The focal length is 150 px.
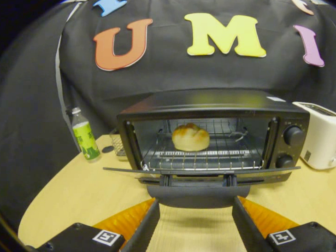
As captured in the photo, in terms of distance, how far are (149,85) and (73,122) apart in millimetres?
349

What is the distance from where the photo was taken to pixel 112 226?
0.263ft

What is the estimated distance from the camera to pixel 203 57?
0.561m

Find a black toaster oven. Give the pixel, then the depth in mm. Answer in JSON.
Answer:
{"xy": [215, 130], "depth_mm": 453}

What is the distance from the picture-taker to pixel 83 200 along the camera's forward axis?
0.287 m

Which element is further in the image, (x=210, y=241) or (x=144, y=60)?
(x=144, y=60)

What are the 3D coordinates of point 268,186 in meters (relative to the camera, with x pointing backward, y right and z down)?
(-0.241, 0.209, 0.143)

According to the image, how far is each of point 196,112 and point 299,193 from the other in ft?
0.943

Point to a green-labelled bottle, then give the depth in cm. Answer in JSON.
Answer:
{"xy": [84, 136], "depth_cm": 43.0}

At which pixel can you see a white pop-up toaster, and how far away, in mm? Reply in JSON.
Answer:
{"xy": [324, 133], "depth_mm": 206}

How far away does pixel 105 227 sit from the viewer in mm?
78

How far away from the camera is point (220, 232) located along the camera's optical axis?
0.169m

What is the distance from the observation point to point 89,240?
52 mm

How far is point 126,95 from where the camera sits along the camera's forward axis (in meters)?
0.651

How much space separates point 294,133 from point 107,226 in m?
0.270

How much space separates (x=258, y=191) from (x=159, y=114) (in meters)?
0.258

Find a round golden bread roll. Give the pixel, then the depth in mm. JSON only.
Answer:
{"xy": [190, 136], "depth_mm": 360}

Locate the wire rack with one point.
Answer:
(202,157)

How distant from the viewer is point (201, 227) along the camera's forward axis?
0.618ft

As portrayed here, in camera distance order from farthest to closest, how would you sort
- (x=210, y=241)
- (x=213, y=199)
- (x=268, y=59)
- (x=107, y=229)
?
(x=268, y=59) > (x=210, y=241) > (x=213, y=199) > (x=107, y=229)

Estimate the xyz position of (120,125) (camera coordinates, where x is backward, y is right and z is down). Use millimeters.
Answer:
(-254, -84, -4)

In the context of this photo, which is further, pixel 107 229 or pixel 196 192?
pixel 196 192
